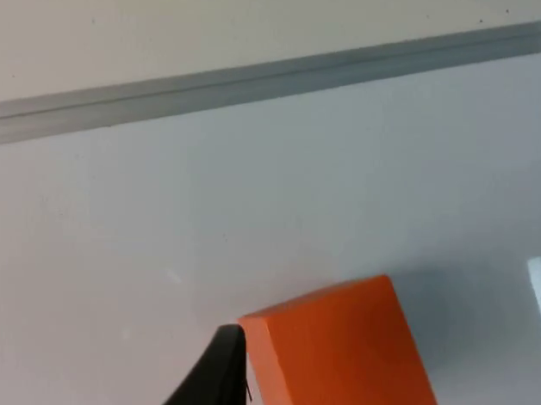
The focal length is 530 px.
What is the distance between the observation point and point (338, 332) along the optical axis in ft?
0.58

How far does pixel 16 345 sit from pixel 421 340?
0.553 ft

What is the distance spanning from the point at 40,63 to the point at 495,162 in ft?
0.72

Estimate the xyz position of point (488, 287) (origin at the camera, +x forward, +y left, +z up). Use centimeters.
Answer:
(25.5, -10.5, -4.1)

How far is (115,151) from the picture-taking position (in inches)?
8.80

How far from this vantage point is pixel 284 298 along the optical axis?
0.23m

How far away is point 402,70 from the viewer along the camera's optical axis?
10.61 inches

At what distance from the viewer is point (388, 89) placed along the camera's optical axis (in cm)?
26.5

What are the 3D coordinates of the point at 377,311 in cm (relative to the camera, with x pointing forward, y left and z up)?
(18.2, -3.7, -3.8)

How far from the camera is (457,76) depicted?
27.8 cm

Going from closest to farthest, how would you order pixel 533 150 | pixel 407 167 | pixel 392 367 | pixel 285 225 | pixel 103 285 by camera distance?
pixel 392 367
pixel 103 285
pixel 285 225
pixel 407 167
pixel 533 150

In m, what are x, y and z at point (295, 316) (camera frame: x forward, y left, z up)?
(0.175, -0.008, -0.038)

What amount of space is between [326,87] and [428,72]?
58 mm

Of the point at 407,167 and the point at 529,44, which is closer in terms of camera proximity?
the point at 407,167

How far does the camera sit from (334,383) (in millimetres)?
172

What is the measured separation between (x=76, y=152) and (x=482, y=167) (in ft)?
0.64

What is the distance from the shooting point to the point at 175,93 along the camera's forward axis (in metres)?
0.24

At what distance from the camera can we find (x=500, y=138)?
276 millimetres

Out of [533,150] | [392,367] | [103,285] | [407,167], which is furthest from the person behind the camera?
[533,150]

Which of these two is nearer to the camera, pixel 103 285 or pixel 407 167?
pixel 103 285

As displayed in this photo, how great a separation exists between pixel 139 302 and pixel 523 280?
183 millimetres

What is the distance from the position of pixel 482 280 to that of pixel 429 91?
98 mm
